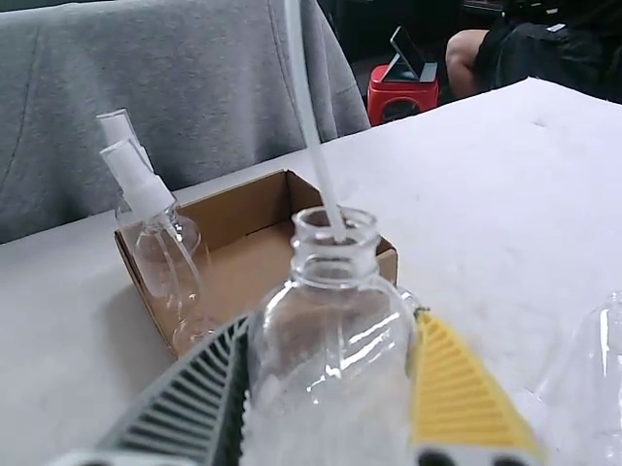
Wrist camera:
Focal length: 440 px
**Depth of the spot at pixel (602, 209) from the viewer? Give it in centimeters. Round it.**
41 centimeters.

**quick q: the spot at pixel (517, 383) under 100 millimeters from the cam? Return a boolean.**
False

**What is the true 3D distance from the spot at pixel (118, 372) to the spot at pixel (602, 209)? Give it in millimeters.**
It's about 441 millimeters.

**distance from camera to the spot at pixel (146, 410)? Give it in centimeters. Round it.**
Depth: 8 centimeters.

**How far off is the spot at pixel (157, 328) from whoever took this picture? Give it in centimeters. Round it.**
Its depth is about 33 centimeters.

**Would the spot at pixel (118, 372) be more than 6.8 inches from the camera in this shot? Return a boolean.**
True

